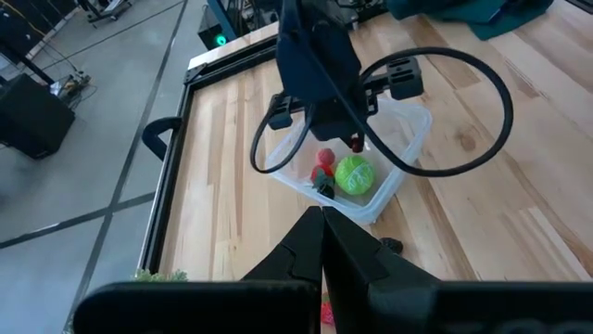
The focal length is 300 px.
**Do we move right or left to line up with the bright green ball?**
right

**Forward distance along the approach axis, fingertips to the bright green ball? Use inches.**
10.6

